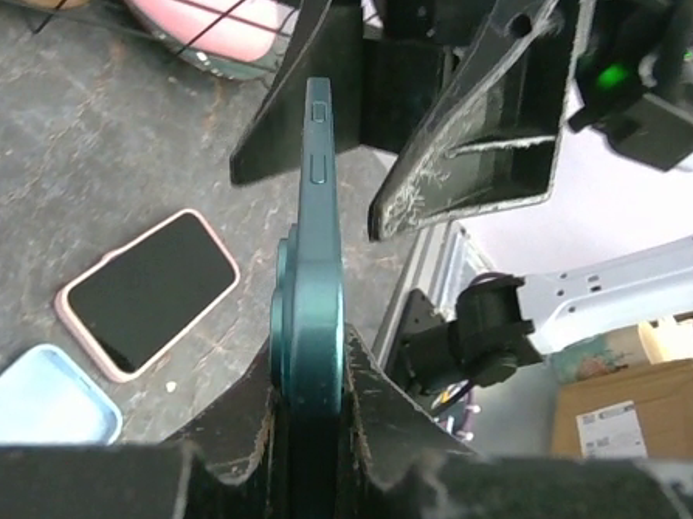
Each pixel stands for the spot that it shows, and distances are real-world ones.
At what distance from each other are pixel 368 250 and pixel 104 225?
12.84 inches

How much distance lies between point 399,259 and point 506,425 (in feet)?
0.830

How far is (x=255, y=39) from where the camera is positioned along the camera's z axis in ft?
1.806

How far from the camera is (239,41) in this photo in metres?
0.536

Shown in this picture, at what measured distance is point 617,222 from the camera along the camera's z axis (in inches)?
32.22

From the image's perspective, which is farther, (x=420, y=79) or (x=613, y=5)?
(x=613, y=5)

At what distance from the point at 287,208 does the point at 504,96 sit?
1.353ft

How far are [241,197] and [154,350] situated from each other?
0.640ft

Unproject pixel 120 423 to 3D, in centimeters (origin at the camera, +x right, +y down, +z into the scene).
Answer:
(-14.3, 10.4, 37.8)

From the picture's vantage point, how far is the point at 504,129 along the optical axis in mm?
222

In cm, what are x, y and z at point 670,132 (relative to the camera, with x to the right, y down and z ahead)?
(16.2, -6.4, 31.0)

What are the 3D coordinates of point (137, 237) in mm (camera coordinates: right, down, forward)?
(-159, -16, 454)

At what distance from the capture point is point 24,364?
1.161 feet

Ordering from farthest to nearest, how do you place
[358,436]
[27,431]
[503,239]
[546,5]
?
[503,239], [27,431], [546,5], [358,436]

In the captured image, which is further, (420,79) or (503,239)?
(503,239)

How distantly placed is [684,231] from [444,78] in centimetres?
66.8

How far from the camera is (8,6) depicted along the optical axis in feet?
1.460

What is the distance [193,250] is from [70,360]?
134 millimetres

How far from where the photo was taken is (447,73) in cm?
24.7

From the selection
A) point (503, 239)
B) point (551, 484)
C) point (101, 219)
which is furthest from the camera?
point (503, 239)

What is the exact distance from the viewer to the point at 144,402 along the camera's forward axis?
1.333 ft

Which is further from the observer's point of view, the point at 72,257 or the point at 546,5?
the point at 72,257

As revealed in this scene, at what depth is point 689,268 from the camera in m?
0.496
